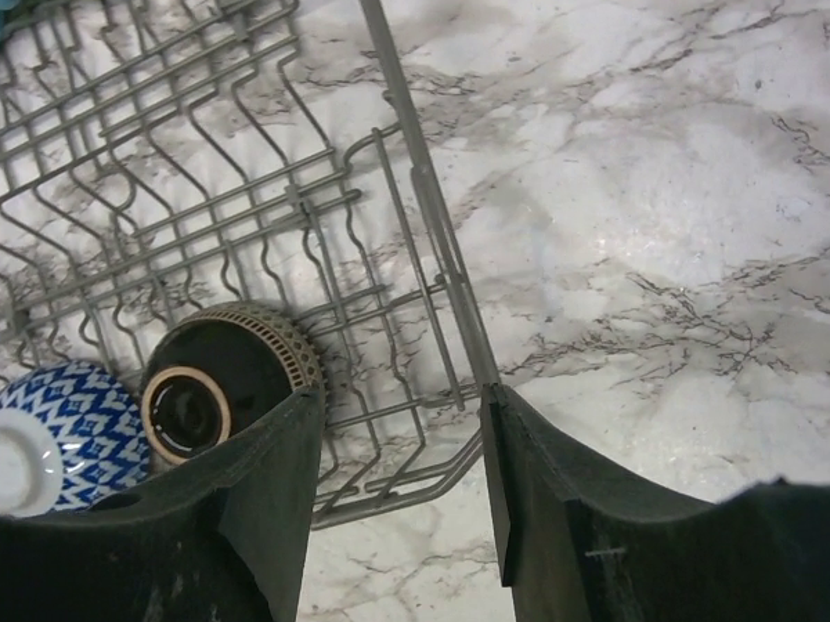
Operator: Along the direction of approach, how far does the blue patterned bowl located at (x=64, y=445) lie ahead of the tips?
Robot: 73 mm
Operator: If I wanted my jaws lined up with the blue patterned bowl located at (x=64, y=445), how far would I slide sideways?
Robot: 212 mm to the left
